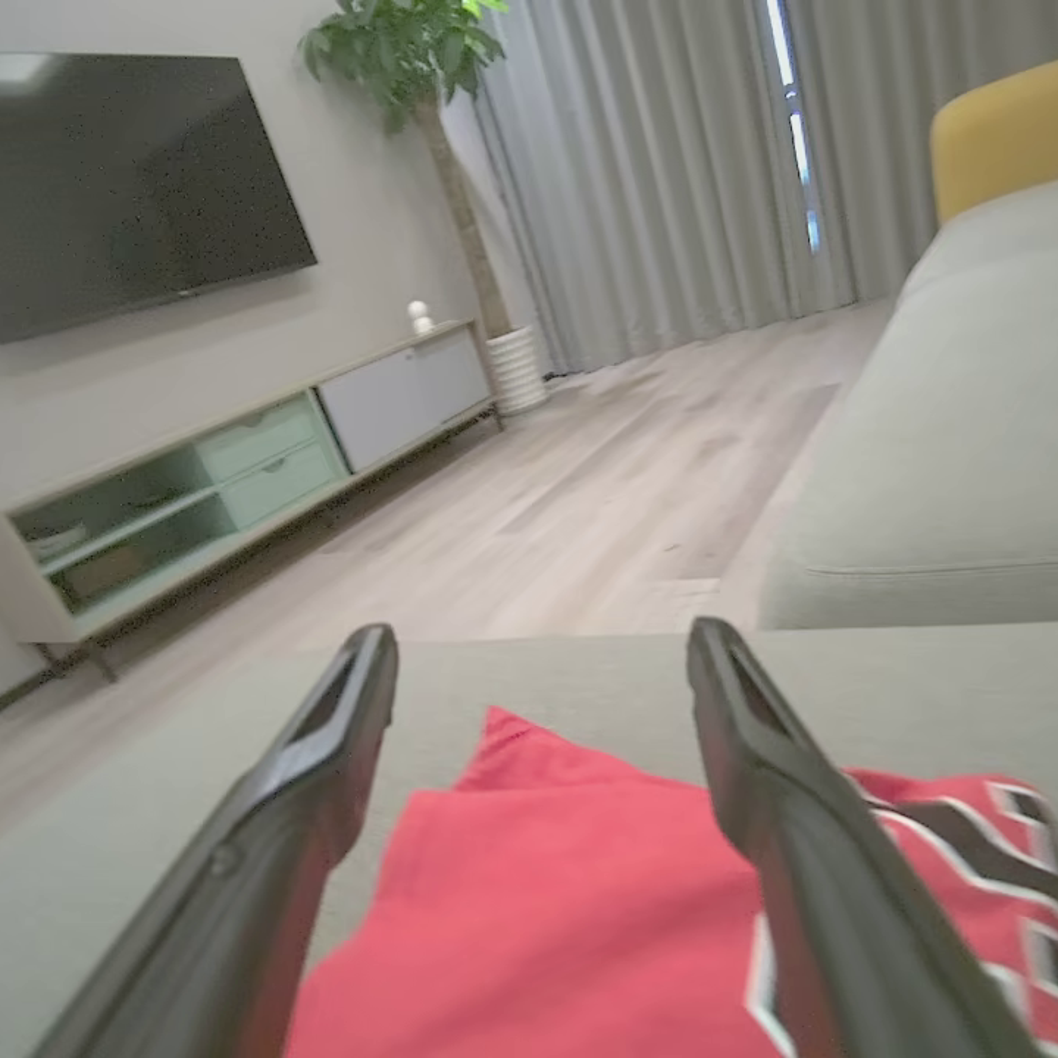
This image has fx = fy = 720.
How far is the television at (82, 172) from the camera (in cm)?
198.1
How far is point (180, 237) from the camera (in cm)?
225.6
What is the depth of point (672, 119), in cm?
324.4
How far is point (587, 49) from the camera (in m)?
3.27
